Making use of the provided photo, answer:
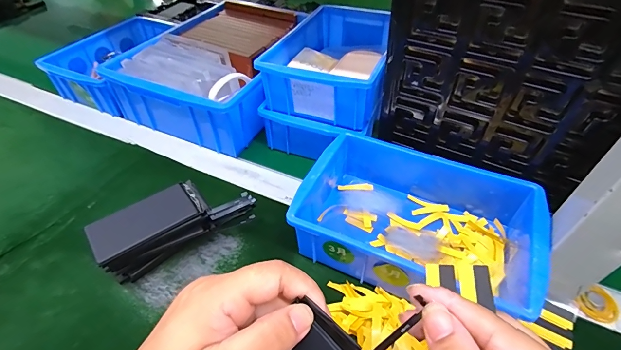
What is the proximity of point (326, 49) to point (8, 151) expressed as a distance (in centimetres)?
45.1

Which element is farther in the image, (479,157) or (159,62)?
(159,62)

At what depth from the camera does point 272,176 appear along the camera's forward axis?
410mm

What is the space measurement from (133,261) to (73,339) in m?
0.080

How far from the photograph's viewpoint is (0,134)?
0.469 m

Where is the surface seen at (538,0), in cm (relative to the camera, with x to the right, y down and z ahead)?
(14.7, -11.2, 21.6)

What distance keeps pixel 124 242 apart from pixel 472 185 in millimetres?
319

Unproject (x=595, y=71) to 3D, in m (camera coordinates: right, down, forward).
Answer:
(0.188, -0.068, 0.222)

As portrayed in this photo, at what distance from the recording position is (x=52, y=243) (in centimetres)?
33.4

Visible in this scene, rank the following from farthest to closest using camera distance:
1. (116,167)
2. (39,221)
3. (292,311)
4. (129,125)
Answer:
(129,125), (116,167), (39,221), (292,311)

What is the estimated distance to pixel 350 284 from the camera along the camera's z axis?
0.994 feet

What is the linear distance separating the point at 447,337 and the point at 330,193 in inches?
8.79

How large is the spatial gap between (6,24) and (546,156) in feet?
3.516

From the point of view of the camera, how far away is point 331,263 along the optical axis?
31.8cm

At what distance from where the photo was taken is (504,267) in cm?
30.0

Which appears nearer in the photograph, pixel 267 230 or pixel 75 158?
pixel 267 230

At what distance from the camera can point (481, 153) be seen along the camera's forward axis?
322mm

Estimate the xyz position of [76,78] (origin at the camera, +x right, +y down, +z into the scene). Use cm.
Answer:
(-32.0, -13.2, 46.0)

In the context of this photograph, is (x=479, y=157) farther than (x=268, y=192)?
No

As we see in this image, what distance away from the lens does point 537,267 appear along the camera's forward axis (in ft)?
0.807

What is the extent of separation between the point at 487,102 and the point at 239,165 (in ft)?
0.909

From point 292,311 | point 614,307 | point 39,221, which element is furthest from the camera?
point 39,221

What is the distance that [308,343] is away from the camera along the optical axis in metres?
0.176
